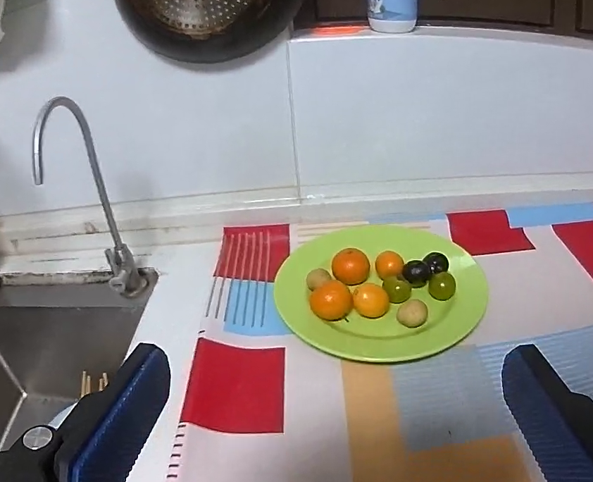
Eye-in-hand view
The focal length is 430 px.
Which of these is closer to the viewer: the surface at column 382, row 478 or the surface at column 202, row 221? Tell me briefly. The surface at column 382, row 478 is in front.
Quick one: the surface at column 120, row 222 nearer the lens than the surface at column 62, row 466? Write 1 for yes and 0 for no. 0
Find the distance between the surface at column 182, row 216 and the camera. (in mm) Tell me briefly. Estimated at 553 mm.
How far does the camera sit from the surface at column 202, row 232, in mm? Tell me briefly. It's about 562 mm away.
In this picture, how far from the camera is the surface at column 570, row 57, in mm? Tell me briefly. Looks like 431 mm.
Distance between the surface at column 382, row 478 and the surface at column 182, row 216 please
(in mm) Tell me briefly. roughly 404 mm
